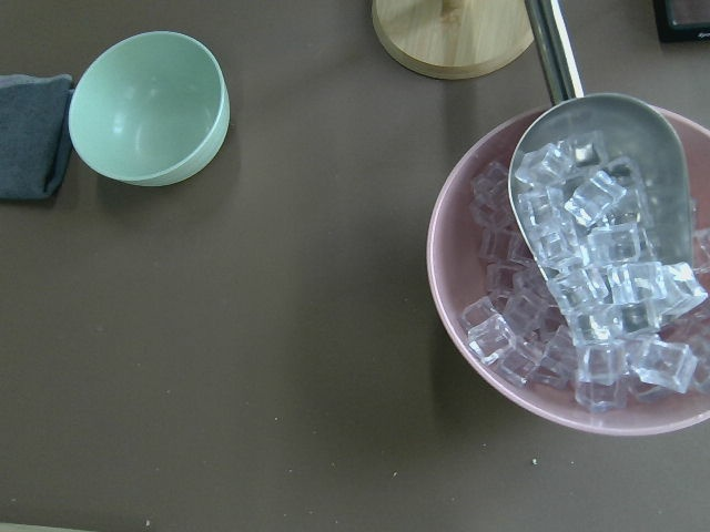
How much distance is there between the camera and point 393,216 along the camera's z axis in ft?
1.373

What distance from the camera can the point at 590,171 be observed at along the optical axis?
31.0cm

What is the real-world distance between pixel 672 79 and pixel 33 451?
1.964 feet

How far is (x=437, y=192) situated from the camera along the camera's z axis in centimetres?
41.8

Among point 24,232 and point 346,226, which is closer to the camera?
point 346,226

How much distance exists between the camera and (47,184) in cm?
46.5

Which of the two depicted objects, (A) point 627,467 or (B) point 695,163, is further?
(A) point 627,467

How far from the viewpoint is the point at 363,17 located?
0.470 metres

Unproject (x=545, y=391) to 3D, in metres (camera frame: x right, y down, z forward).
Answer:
(0.122, 0.083, 0.332)

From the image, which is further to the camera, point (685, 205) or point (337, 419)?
point (337, 419)

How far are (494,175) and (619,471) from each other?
220 millimetres

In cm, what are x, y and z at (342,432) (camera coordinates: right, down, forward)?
(-1.1, 12.6, 38.3)

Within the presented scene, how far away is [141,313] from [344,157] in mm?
215

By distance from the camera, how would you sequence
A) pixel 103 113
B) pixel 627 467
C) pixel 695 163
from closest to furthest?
pixel 695 163 → pixel 627 467 → pixel 103 113

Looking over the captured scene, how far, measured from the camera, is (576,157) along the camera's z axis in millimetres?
314

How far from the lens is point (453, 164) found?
0.422 m

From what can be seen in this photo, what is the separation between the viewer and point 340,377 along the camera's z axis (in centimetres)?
39.3

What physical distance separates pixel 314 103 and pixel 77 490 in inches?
14.66

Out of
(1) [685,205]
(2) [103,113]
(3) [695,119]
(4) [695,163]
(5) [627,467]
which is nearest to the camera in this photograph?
(1) [685,205]

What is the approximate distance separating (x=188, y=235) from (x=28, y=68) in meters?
0.263

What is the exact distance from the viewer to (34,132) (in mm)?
480

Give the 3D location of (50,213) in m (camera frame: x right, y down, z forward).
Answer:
(-0.279, -0.047, 0.467)

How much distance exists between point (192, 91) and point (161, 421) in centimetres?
28.3
